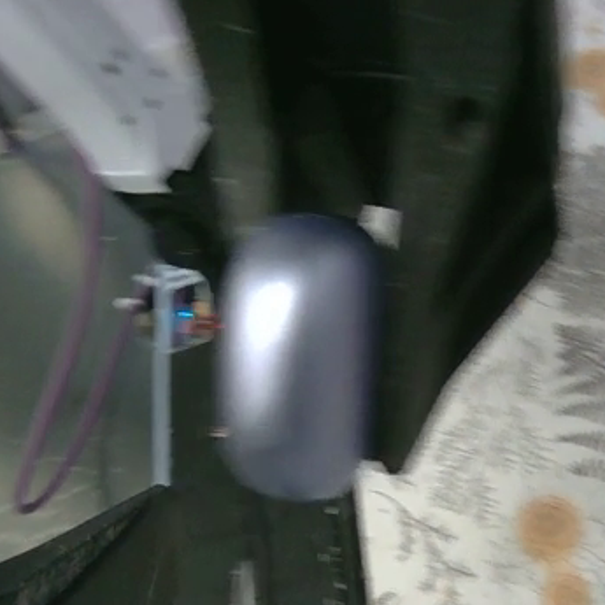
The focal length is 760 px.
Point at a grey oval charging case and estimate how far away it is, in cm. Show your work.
Position in the image: (295, 363)
Edge pixels: (292, 498), (303, 214)
Apparent span = √((303 − 292)² + (498 − 214)²) = 284 px
Physical span ≈ 6.0 cm
Distance from the camera = focal length × physical span ÷ apparent span = 760 × 6.0 ÷ 284 = 16.1 cm
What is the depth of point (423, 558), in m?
0.463
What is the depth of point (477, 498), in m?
0.470
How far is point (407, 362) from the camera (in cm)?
16.8
